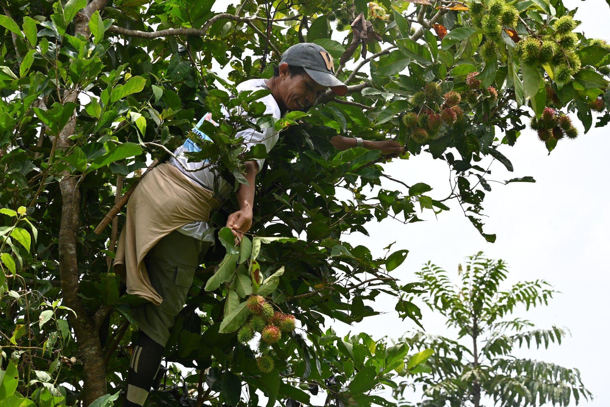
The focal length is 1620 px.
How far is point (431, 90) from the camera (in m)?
5.533
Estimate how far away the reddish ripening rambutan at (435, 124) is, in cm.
552.9
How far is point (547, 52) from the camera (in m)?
4.971
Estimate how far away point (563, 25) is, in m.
4.955
